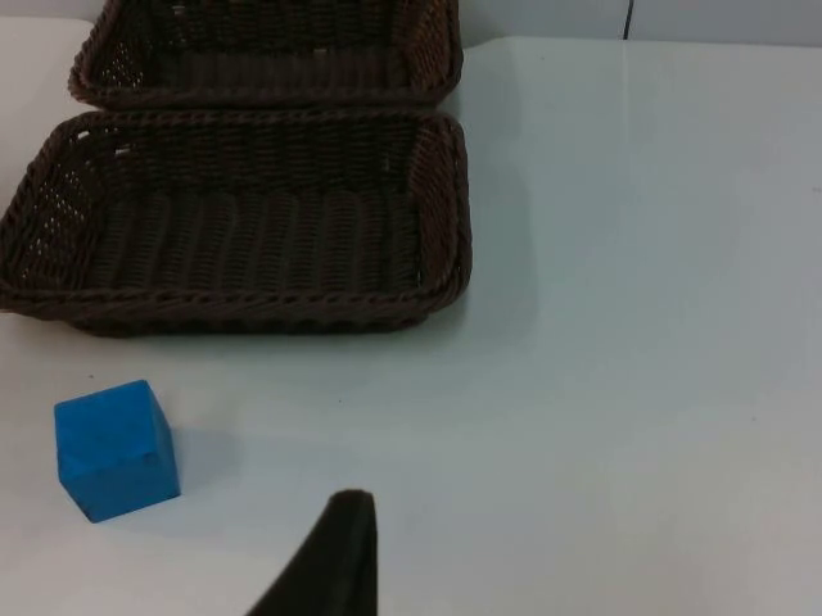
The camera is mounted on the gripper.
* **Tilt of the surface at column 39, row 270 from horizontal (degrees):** 69
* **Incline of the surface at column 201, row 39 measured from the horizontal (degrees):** 74
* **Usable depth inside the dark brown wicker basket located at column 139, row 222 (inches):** 2
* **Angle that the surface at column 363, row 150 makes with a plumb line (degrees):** 13
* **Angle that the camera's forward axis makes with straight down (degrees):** 42
